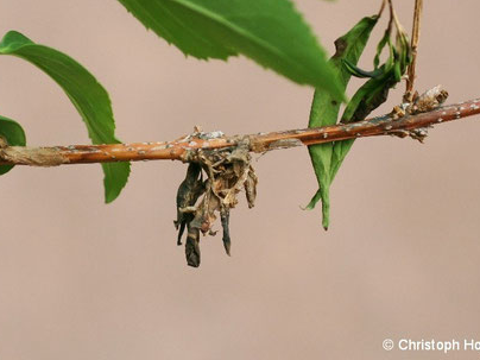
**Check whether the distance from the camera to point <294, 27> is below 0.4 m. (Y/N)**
Y

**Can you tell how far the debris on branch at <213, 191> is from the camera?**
About 0.288 m

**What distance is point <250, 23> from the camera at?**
About 0.240 m

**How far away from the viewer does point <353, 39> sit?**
About 0.290 m

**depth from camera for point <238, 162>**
About 0.289 m

